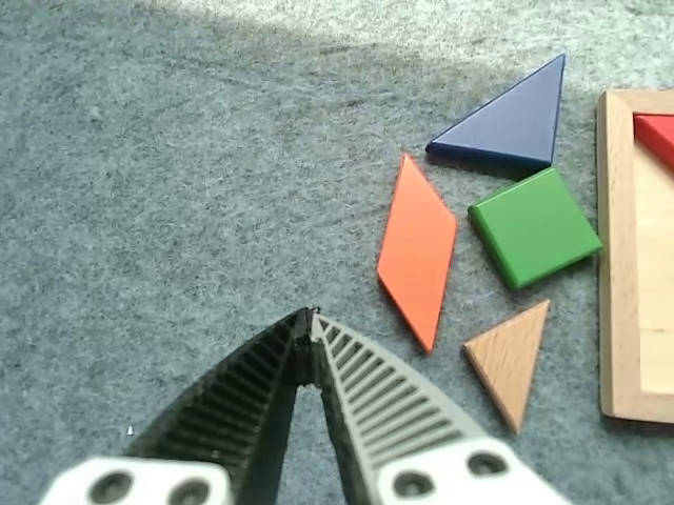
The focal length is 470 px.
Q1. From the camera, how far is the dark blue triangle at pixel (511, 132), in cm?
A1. 18.2 cm

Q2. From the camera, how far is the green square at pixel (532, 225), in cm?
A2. 17.4 cm

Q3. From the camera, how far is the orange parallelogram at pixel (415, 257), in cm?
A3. 17.4 cm

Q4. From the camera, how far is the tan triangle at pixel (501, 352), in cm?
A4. 16.6 cm

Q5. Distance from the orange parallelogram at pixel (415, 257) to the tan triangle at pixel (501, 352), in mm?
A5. 45 mm

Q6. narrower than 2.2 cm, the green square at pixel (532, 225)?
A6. nope

